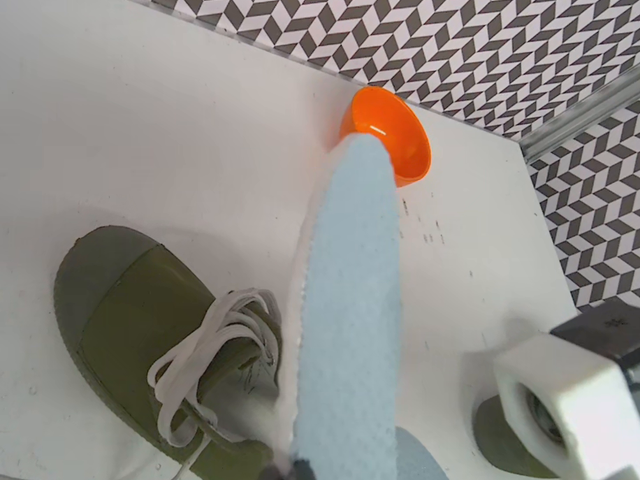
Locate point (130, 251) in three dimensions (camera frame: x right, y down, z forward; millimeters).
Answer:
(-136, 8, 320)

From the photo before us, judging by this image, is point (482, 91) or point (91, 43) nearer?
point (91, 43)

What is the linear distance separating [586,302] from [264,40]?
24.47 inches

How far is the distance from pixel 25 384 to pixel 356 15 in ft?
1.655

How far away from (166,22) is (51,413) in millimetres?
372

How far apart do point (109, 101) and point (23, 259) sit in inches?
6.29

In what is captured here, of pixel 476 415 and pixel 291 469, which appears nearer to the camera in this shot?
pixel 291 469

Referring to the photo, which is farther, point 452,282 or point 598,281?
point 598,281

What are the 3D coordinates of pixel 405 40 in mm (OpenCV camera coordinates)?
(107, -245, 619)

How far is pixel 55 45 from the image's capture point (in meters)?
0.376

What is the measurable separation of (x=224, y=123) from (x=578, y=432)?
405 millimetres

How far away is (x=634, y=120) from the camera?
77.3 centimetres

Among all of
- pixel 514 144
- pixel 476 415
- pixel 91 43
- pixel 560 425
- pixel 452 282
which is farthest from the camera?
pixel 514 144

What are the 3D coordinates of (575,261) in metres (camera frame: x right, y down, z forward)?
(0.394, 0.027, 0.830)

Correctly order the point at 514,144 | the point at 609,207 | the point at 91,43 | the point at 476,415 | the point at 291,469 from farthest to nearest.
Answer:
the point at 514,144 → the point at 609,207 → the point at 476,415 → the point at 91,43 → the point at 291,469

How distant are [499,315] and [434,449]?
0.224 metres

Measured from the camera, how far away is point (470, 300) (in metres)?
0.626

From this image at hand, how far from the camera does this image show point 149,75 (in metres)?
0.431

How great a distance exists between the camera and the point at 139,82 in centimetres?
42.1

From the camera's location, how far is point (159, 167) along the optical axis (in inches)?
15.88

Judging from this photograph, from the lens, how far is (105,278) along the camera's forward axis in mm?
303

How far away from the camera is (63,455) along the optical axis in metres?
0.285

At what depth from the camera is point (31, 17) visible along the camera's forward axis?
37.1 cm
